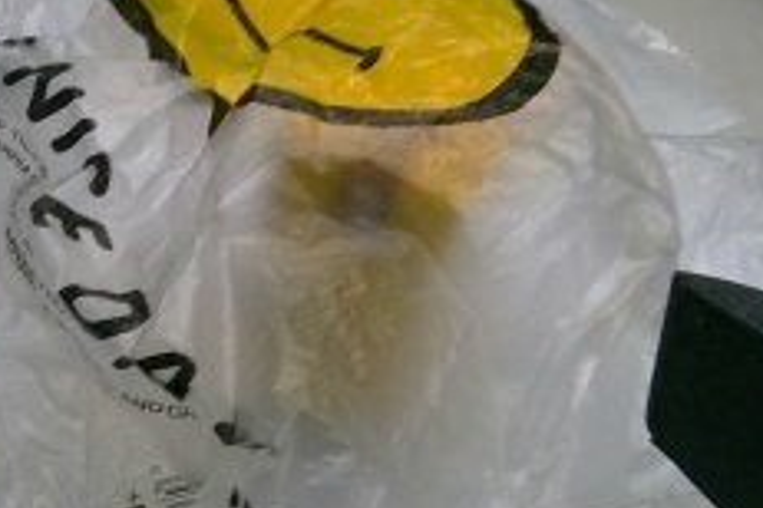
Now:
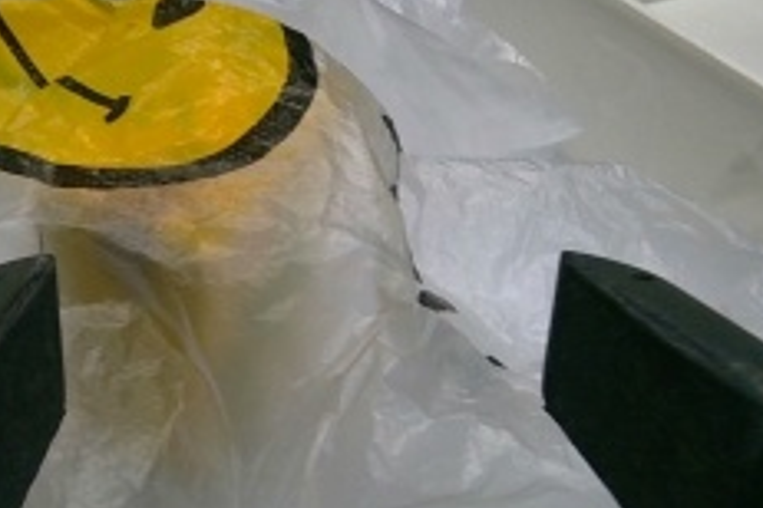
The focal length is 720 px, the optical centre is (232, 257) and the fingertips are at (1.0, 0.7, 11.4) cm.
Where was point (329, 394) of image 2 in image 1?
[595, 335]
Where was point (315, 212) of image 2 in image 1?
[587, 157]
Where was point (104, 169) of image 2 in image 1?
[373, 110]
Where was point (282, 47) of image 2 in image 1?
[514, 8]
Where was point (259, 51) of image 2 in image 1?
[495, 10]
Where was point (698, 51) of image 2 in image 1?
out of view
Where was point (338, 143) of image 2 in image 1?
[594, 95]
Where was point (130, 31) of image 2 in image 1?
out of view
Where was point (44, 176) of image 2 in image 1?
[320, 114]
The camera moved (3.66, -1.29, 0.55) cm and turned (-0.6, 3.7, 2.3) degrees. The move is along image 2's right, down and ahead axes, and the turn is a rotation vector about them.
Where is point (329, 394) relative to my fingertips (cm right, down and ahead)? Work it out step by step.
In image 1: (595, 335)
Lens distortion: small
Corrected for the turn = (595, 335) rotated by (0.6, -3.7, -2.3) degrees = (541, 312)
Disparity in x = 541 − 329 = 212 px
Pixels from centre = 541 − 232 = 309 px
Depth = (focal length × move right − pixels from centre × move ahead) / disparity = (720 × 3.66 − 309 × 0.55) / 212 = (2635.2 − 169.95) / 212 = 2465.25 / 212 = 11.6 cm
Right of the camera = (x − centre x) × depth / focal length = (329 − 232) × 11.6 / 720 = 1.6 cm
Down from the camera = (y − centre y) × depth / focal length = (394 − 257) × 11.6 / 720 = 2.2 cm
Offset = (right, down, depth) − fingertips = (1.6, 2.2, 11.6) − (1.0, 0.7, 11.4) = (0.6, 1.5, 0.2) cm
If I closed now, would that point be between the fingertips? maybe
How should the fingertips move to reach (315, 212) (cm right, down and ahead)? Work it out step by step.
In image 1: (587, 157)
Lens distortion: small
Corrected for the turn = (587, 157) rotated by (0.6, -3.7, -2.3) degrees = (527, 139)
Disparity in x = 527 − 315 = 212 px
Pixels from centre = 527 − 232 = 295 px
Depth = (focal length × move right − pixels from centre × move ahead) / disparity = (720 × 3.66 − 295 × 0.55) / 212 = (2635.2 − 162.25) / 212 = 2472.95 / 212 = 11.7 cm
Right of the camera = (x − centre x) × depth / focal length = (315 − 232) × 11.7 / 720 = 1.3 cm
Down from the camera = (y − centre y) × depth / focal length = (212 − 257) × 11.7 / 720 = -0.7 cm
Offset = (right, down, depth) − fingertips = (1.3, -0.7, 11.7) − (1.0, 0.7, 11.4) = (0.3, -1.4, 0.3) cm
If I closed now, would that point be between the fingertips? maybe
